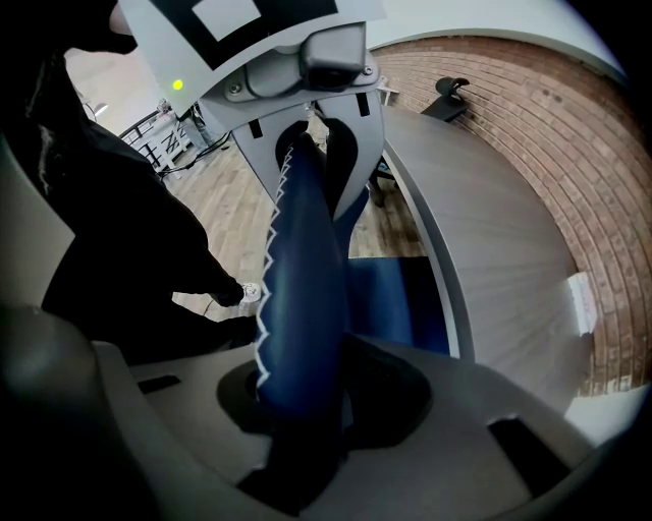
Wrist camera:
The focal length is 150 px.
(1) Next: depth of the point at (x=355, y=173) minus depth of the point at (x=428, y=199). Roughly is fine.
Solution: -9 cm
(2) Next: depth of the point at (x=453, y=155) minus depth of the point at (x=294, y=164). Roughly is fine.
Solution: 19 cm
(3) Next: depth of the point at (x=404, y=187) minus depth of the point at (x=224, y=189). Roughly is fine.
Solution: -106 cm
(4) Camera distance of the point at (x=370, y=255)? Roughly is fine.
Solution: 99 cm
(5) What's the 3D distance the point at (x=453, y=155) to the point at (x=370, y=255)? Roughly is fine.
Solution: 75 cm
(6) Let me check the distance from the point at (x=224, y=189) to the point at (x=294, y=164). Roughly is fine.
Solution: 168 cm
